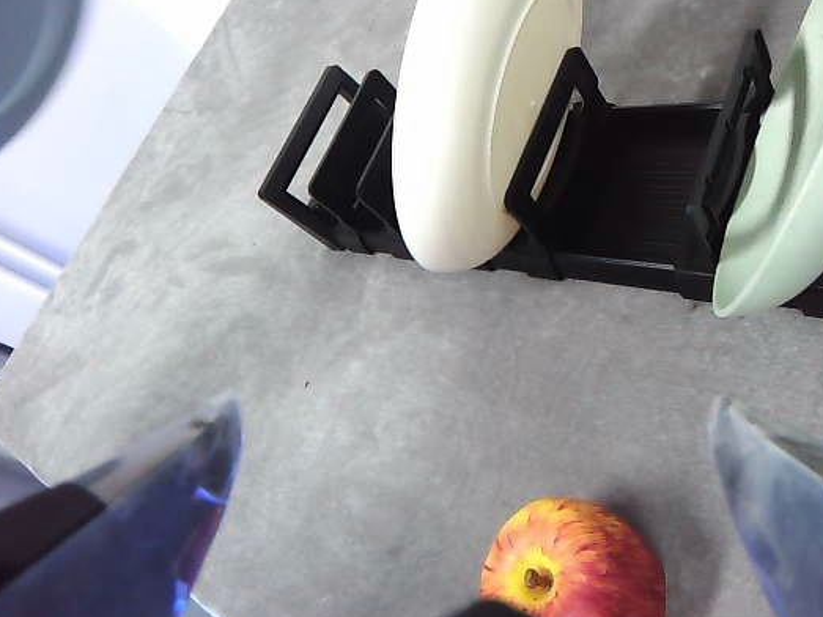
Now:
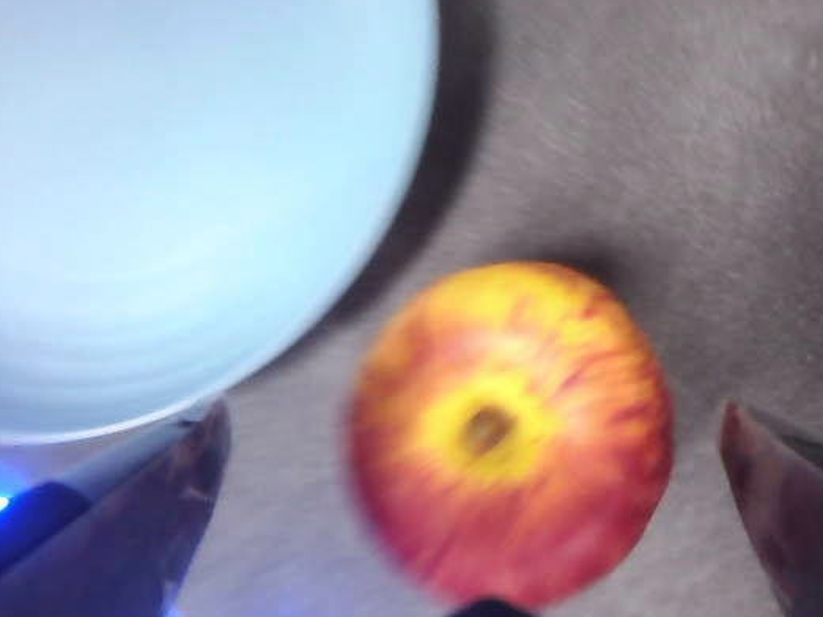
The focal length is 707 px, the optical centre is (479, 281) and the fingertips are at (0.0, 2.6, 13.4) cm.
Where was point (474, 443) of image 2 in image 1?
[528, 586]
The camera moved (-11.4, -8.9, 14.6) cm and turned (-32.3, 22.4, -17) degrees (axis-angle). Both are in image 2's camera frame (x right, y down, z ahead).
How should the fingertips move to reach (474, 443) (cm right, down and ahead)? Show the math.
Match in image 1: (528, 586)
Lens distortion: small
Corrected for the turn = (528, 586) rotated by (32.3, -22.4, 17) degrees = (214, 134)
Shift in y = 134 − 443 = -309 px
Pixels from centre = 134 − 281 = -147 px
Depth = (focal length × move down − pixels from centre × move ahead) ÷ shift = (707 × (-8.9) − (-147) × 14.6) ÷ (-309) = (-6292.3 − (-2146.2)) ÷ (-309) = -4146.1 ÷ (-309) = 13.4 cm
Right of the camera = (x − centre x) × depth ÷ focal length = (474 − 479) × 13.4 ÷ 707 = -0.1 cm
Down from the camera = (y − centre y) × depth ÷ focal length = (443 − 281) × 13.4 ÷ 707 = 3.1 cm
From the fingertips = (right, down, depth) − fingertips = (-0.1, 3.1, 13.4) − (0.0, 2.6, 13.4) = (-0.1, 0.5, 0.0) cm
If I closed now, would that point be between the fingertips? yes
